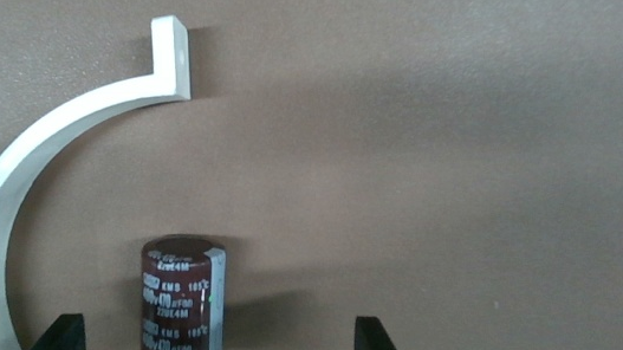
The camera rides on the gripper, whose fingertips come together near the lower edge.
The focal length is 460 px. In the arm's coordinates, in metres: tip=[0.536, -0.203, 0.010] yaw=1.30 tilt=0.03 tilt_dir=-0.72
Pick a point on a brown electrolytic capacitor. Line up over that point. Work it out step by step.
Brown electrolytic capacitor: at (182, 266)
Going straight down, the gripper lands at: (219, 341)
Error right in the picture: about -0.010 m
Error up in the picture: about 0.032 m
Picture right, in the arm's axes = (cos(yaw), sin(yaw)) = (cos(1.30), sin(1.30)) = (0.267, 0.964)
Picture up, in the arm's axes = (-sin(yaw), cos(yaw)) = (-0.964, 0.267)
Move = error right * picture right + error up * picture up = -0.010 * (0.267, 0.964) + 0.032 * (-0.964, 0.267) = (-0.034, -0.001) m
Target = tip + move = (0.536, -0.203) + (-0.034, -0.001) = (0.502, -0.204) m
Length of the move = sqrt((-0.034)^2 + (-0.001)^2) = 0.034 m
Already lined up (within 0.02 m)? 0.034 >= 0.02, so no
